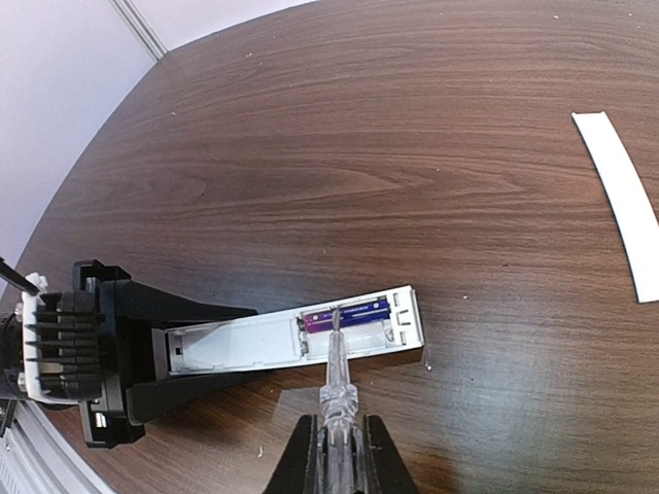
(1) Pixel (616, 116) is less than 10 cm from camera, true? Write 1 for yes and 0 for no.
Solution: 0
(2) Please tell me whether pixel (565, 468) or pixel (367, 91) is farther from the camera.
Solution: pixel (367, 91)
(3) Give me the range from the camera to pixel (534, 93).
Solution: 23.5 cm
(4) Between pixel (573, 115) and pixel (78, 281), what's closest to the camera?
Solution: pixel (78, 281)
